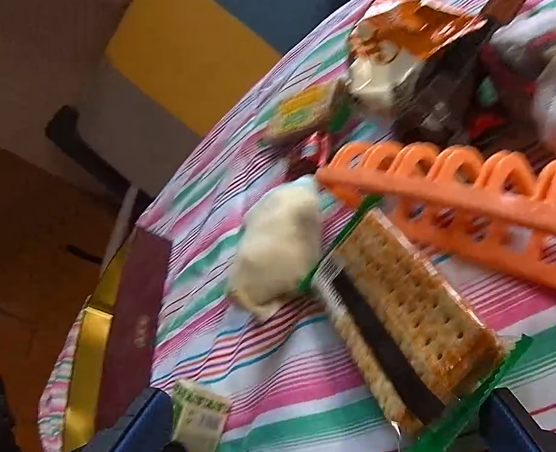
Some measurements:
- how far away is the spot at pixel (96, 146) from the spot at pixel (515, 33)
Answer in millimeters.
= 1425
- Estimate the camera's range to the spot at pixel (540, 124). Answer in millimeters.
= 107
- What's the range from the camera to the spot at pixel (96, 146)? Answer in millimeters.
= 1274
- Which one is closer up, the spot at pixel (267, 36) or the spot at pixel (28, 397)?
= spot at pixel (267, 36)
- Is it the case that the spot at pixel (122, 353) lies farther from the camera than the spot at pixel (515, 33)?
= yes
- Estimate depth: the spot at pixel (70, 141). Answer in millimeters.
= 1344
